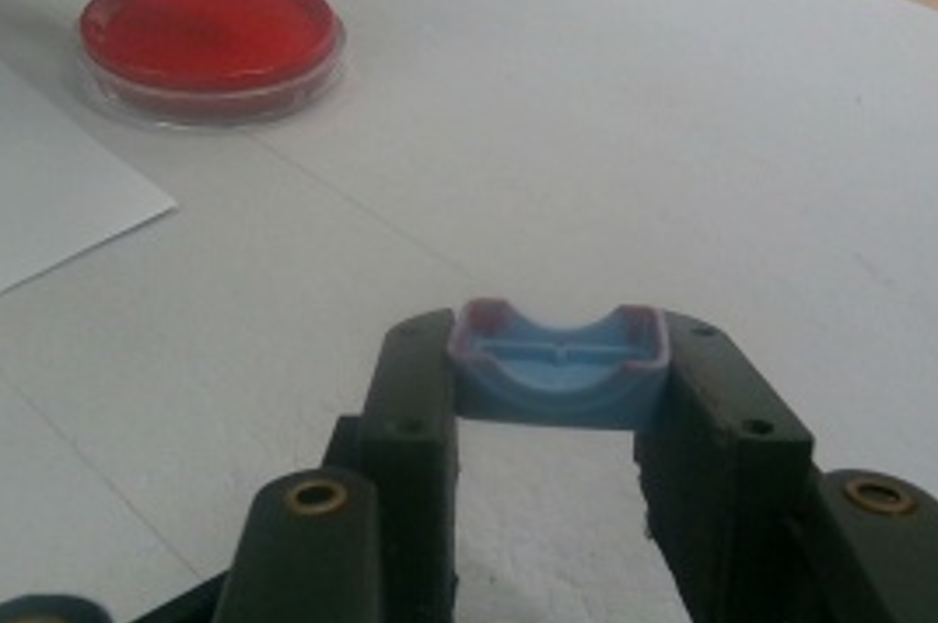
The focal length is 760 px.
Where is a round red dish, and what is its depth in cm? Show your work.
Pixel: (211, 47)
Edges: (85, 47), (337, 47)
Size in pixels = 337 − 85 = 252 px
Real size ≈ 7.1 cm
Depth = focal length × real size ÷ size in pixels = 760 × 7.1 ÷ 252 = 21.4 cm
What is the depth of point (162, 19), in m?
0.234
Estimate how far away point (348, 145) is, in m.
0.221
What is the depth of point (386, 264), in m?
0.189
